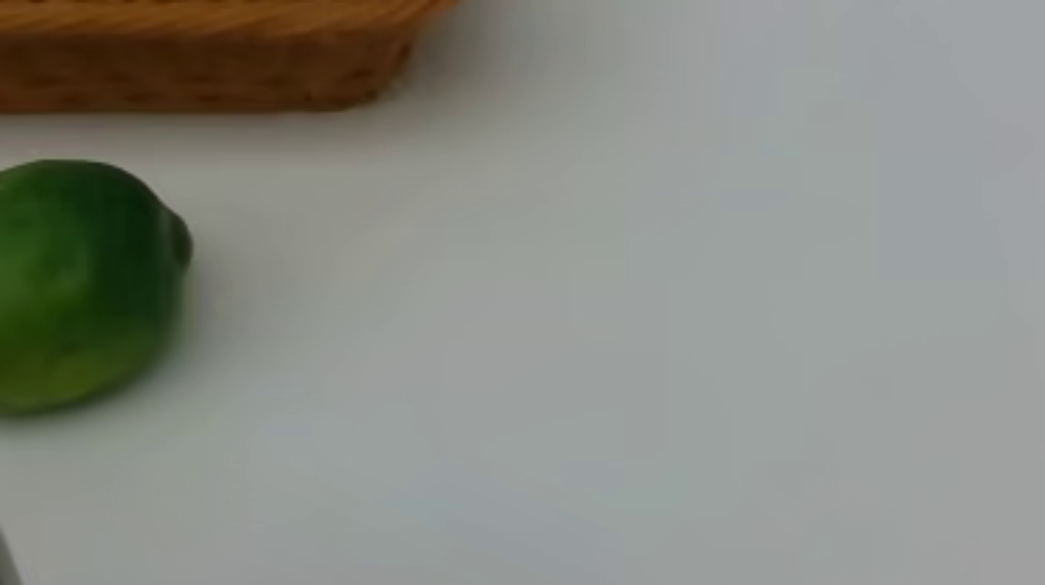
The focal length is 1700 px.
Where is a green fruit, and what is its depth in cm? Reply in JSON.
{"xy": [32, 289], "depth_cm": 44.2}
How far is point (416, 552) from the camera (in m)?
0.441
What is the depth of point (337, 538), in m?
0.443
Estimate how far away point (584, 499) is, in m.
0.453
